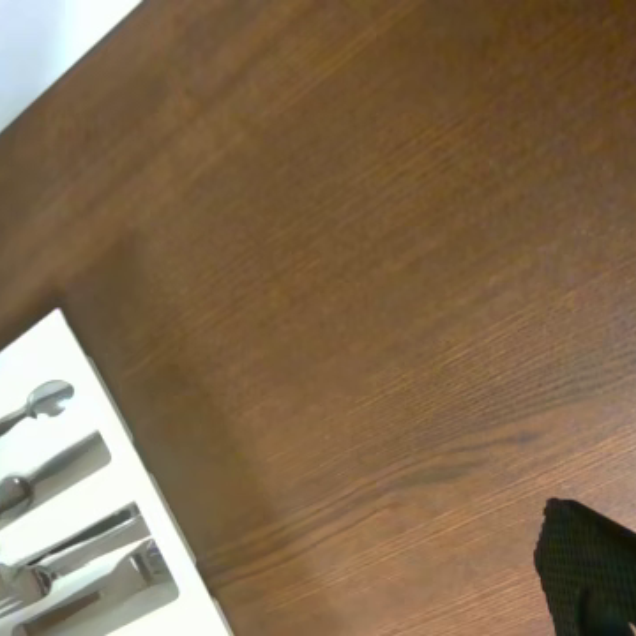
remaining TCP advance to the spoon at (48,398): 0.322 meters
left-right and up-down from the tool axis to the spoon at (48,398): Left: 0.172 meters, down: 0.182 meters
